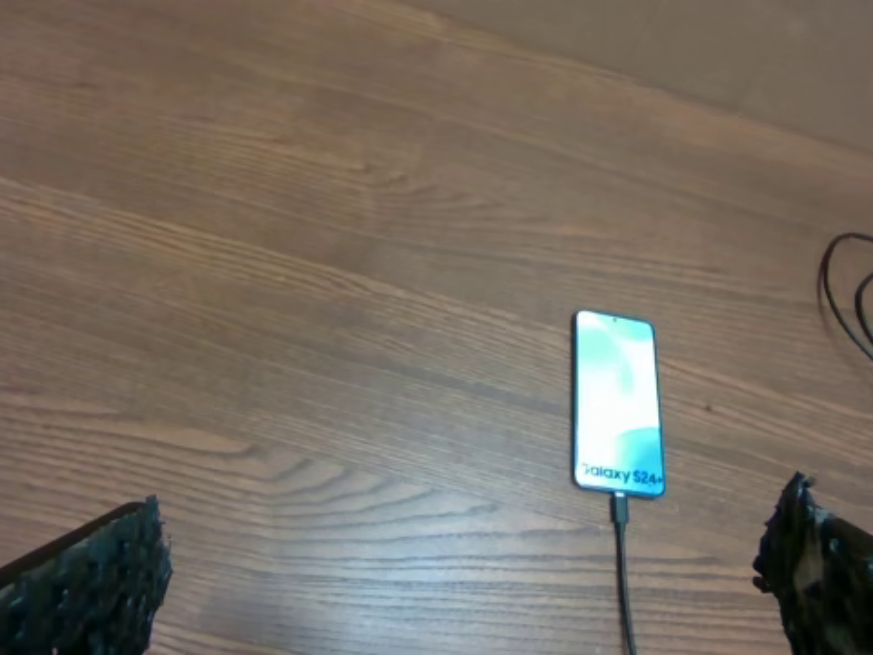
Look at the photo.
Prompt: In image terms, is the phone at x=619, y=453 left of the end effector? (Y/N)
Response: N

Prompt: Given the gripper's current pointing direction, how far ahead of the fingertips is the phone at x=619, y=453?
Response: Approximately 30.7 cm.

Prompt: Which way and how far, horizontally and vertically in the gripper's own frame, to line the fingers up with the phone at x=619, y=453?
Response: Right: 13.5 cm / down: 22.4 cm.

